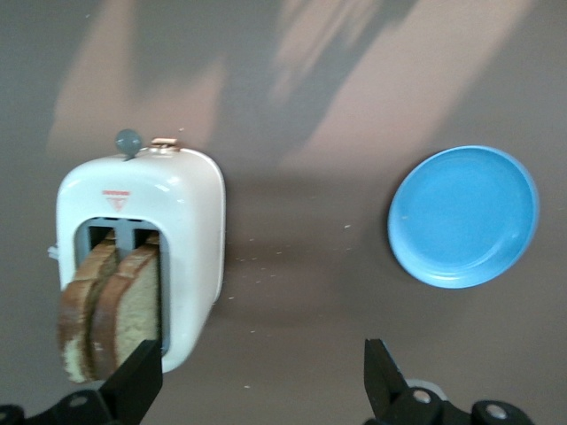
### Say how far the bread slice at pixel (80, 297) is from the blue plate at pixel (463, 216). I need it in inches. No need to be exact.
Around 18 inches.

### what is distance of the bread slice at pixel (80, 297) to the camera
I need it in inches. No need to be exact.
Around 10 inches.

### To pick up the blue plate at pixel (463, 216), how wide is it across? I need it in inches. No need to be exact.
Around 8 inches.

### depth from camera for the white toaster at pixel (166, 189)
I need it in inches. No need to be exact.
Around 12 inches.

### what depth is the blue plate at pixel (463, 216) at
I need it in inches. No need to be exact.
Around 19 inches.

